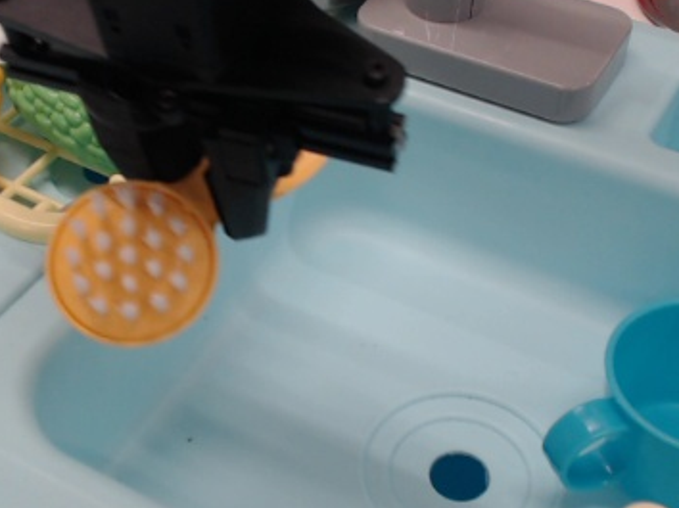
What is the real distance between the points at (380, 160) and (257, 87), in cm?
3.5
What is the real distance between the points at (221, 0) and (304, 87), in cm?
2.6
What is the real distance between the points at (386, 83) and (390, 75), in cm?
0.2
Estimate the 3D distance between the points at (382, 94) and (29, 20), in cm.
8.3
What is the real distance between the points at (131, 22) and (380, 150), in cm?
6.2
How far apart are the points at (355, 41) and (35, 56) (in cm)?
8.2
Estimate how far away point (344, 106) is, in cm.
26.7
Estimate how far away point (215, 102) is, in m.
0.271
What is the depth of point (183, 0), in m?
0.230
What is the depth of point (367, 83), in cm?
24.8
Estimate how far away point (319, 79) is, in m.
0.249
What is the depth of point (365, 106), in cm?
24.8
